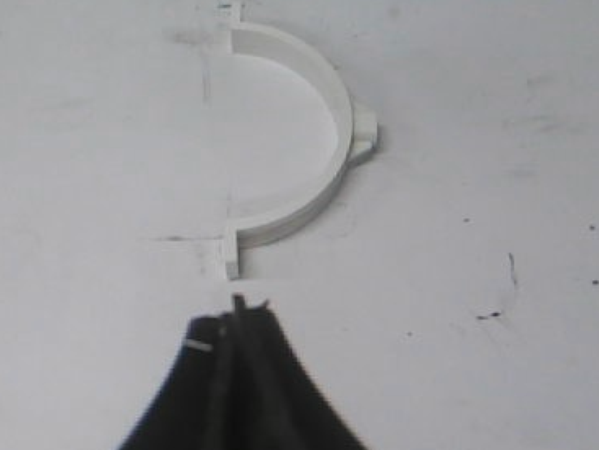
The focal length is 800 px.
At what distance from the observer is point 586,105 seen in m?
0.414

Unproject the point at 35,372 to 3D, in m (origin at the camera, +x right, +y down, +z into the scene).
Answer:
(-0.113, 0.063, 0.343)

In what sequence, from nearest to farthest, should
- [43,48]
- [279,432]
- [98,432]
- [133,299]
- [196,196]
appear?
[279,432] < [98,432] < [133,299] < [196,196] < [43,48]

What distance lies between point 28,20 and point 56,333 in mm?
184

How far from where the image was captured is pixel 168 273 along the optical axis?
366 millimetres

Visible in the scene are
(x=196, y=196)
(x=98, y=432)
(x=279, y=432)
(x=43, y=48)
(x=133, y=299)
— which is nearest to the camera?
(x=279, y=432)

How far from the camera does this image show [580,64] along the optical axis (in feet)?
1.397

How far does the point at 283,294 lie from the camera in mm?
364

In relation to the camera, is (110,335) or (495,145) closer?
(110,335)

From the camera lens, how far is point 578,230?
383 millimetres

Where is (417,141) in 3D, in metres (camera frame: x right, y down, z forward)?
(0.058, -0.042, 0.402)

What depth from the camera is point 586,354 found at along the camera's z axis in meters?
0.358

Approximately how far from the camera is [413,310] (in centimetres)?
36.3

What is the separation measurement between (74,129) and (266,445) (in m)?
0.342

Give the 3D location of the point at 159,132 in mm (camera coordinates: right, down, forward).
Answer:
(-71, -46, 400)

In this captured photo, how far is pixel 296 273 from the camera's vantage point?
36.9 cm

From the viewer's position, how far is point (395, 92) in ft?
1.363

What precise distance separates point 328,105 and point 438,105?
0.180 ft

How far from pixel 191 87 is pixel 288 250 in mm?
105

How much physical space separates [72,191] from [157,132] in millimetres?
52

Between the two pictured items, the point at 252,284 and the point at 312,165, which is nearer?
the point at 252,284

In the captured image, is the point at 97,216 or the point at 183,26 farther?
the point at 183,26

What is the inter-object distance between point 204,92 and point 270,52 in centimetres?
4.1
